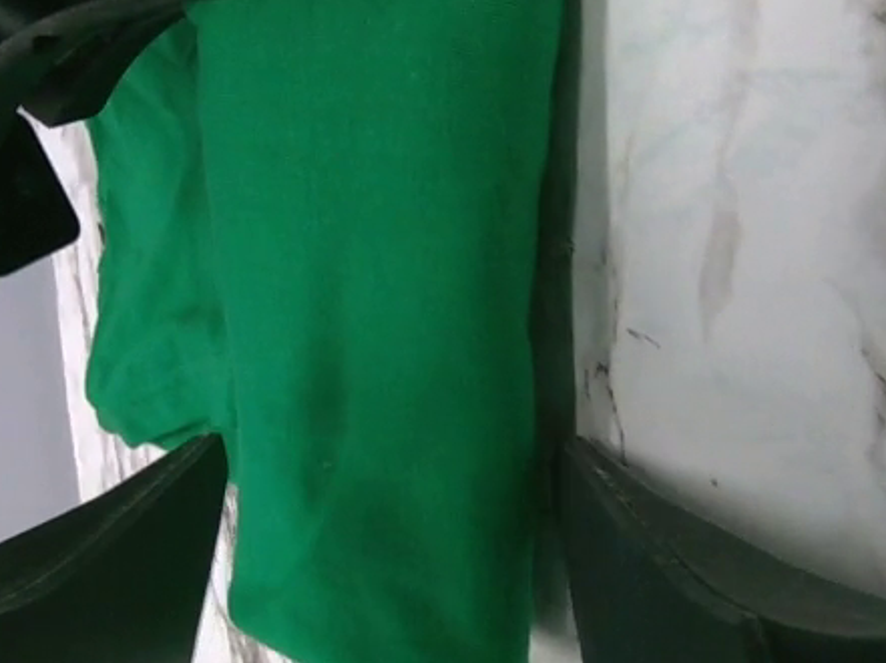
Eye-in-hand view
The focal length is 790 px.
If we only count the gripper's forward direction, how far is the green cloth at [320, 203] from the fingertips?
The green cloth at [320, 203]: 0.034 m.
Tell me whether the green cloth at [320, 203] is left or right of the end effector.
Left for the green cloth at [320, 203].
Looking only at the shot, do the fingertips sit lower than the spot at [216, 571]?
No.
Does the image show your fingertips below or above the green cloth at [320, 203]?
The fingertips appear below the green cloth at [320, 203] in the image.
